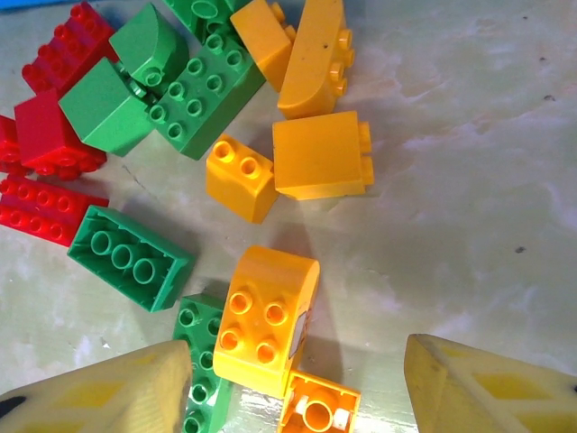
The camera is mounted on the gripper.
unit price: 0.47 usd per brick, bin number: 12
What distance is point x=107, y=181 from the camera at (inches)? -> 8.7
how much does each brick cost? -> each brick costs 0.47 usd.
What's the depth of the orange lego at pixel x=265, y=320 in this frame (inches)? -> 5.7
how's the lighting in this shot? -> it's bright enough to see everything clearly, with some soft shadows and a bit of glare on the surface.
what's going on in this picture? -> a gripper is held over a pale, marbled surface scattered with red, green and orange toy building blocks.
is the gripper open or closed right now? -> open
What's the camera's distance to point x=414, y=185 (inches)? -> 6.8
